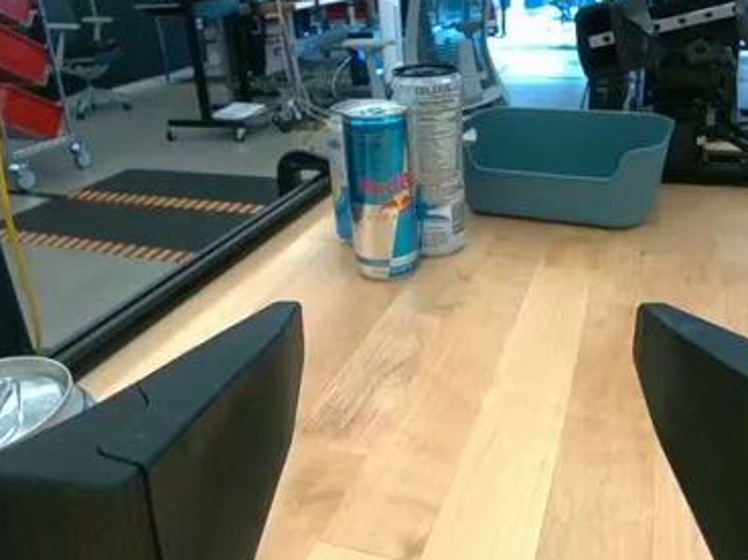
### If this photo were rotated a quarter turn clockwise, would the blue can near x=374, y=118 end up below or above the blue-marked silver soda can near x=5, y=398?
below

### If the photo were rotated a quarter turn counterclockwise, would the blue-marked silver soda can near x=5, y=398 end up nearer the bottom or top?
bottom

